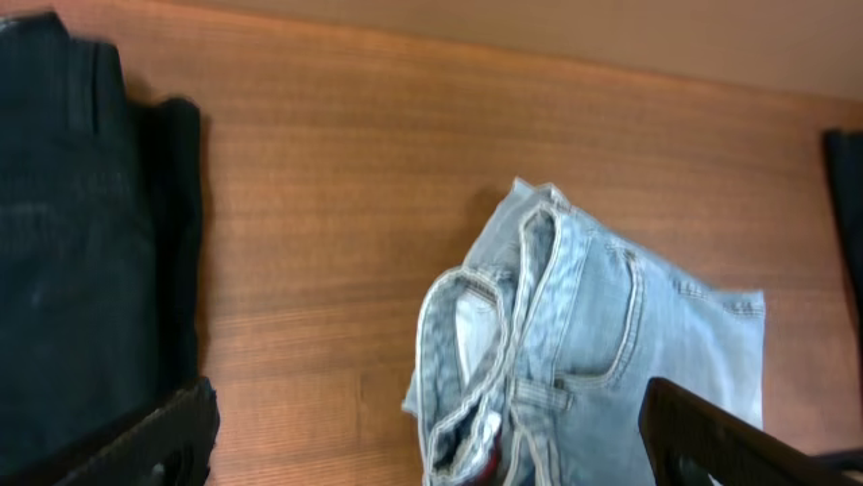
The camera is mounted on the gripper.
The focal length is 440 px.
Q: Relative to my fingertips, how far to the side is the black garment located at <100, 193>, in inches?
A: 6.9 to the left
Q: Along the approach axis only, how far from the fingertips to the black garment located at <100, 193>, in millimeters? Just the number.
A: 145
